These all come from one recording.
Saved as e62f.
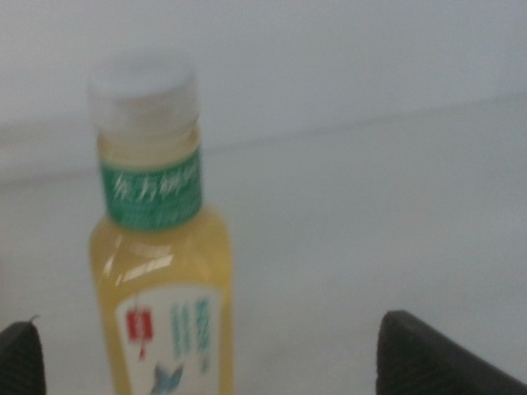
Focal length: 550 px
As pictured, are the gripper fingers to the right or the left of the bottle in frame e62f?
right

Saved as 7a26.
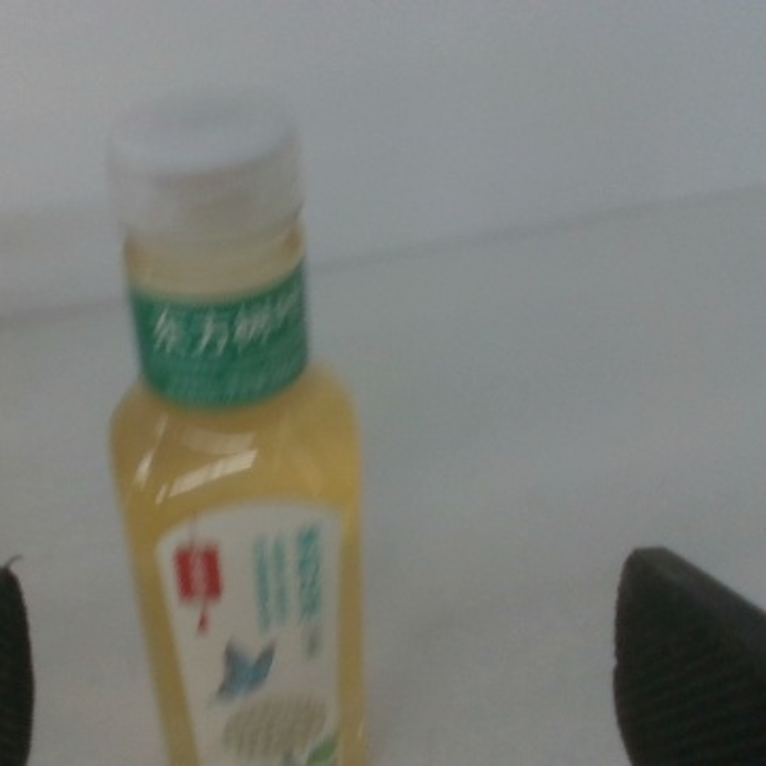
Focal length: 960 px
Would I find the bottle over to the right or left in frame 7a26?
left

